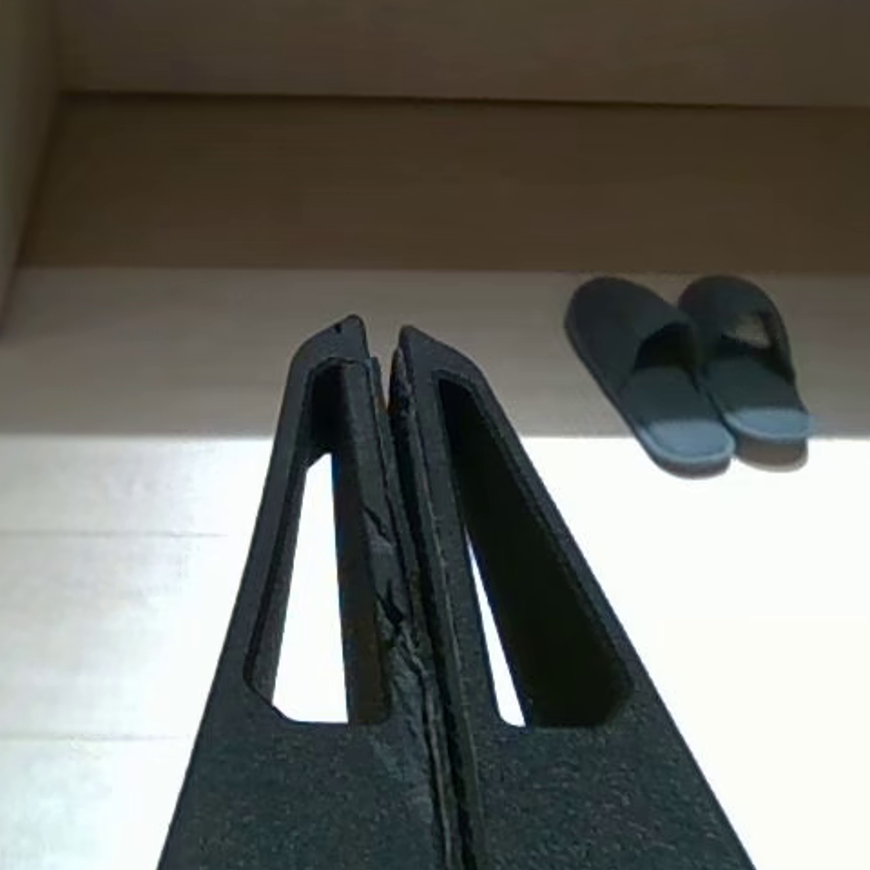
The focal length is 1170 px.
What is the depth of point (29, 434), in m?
1.076
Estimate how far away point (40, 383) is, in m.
1.128
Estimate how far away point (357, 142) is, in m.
1.480
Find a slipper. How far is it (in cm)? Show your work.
Location: (637, 339)
Edge pixels: (613, 405), (703, 341)
Apparent size = √((703 − 613)² + (405 − 341)²) = 110 px
Physical size ≈ 11.1 cm
Depth = focal length × physical size / apparent size = 1170 × 11.1 / 110 = 118.1 cm
